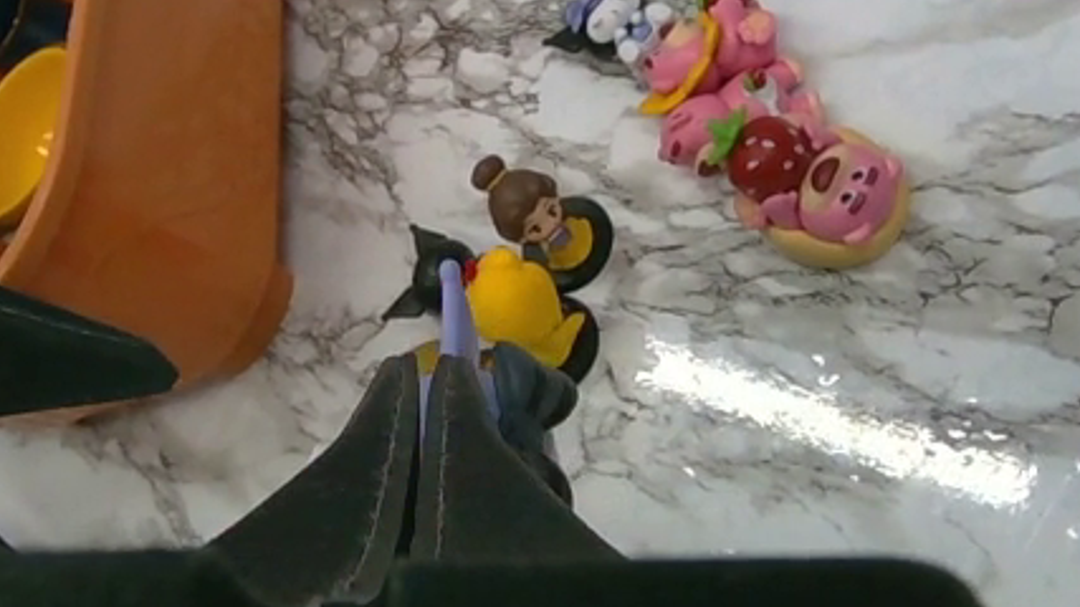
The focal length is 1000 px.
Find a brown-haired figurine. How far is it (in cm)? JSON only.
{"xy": [557, 231], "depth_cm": 42.7}
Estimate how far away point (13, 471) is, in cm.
64.9
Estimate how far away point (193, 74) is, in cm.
51.1
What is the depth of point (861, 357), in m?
0.367
